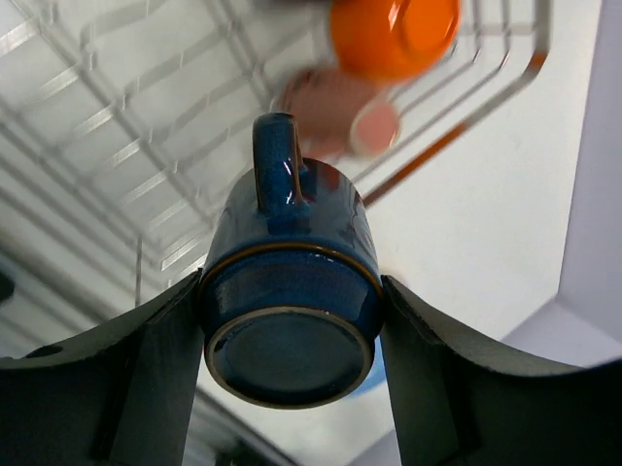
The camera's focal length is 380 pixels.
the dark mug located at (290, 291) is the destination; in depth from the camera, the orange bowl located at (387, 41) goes closer
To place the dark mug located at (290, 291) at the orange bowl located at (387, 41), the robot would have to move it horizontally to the right in the image.
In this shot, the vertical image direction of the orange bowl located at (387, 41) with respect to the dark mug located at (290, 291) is up.
